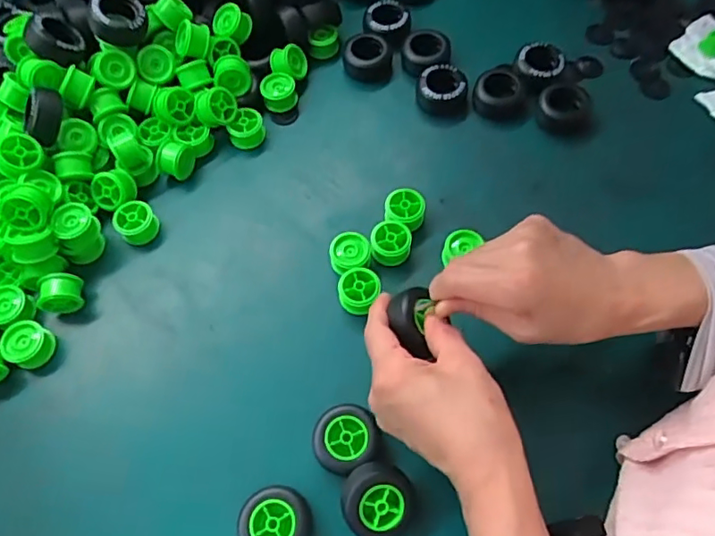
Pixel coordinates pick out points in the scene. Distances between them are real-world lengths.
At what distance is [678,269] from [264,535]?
32.9 cm

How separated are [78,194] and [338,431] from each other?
1.006 feet

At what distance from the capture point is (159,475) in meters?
0.435

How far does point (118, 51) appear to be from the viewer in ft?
1.618

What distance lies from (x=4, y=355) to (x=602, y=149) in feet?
1.764

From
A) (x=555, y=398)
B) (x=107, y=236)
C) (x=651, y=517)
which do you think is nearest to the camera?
(x=651, y=517)

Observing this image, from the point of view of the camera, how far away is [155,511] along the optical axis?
42.5 cm

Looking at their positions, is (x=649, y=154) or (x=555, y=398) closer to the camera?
(x=555, y=398)

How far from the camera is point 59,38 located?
48.7cm

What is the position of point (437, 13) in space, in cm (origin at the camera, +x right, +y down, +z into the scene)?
(9.2, -29.1, 64.8)

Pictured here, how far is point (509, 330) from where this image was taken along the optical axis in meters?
0.364

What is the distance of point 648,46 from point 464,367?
437 mm

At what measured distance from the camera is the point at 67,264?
1.563 ft

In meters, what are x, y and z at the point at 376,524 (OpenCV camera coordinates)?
(0.013, 0.172, 0.378)

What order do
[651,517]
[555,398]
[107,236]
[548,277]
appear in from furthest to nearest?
[107,236]
[555,398]
[548,277]
[651,517]

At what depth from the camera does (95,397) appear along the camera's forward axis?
0.450 m

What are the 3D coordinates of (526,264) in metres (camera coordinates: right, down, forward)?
(0.102, -0.002, 0.342)

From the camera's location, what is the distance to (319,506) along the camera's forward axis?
406 mm

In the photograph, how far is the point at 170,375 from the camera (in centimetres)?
45.4

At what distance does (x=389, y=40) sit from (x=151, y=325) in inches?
13.78

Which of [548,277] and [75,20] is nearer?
[548,277]

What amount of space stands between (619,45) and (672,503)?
470mm
